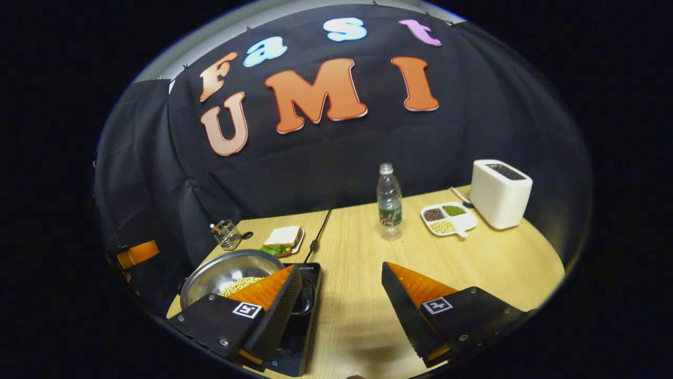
The surface at (371, 308) sits 0.249 meters from the camera.
The image puts the surface at (348, 161) at a depth of 0.640 meters.
For the surface at (393, 209) versus the surface at (255, 123), the deeper object is the surface at (255, 123).
The z-distance from the camera to the surface at (322, 128) is 0.587 meters.
The surface at (236, 194) and the surface at (304, 80) differ in depth, and the closer of them is the surface at (304, 80).
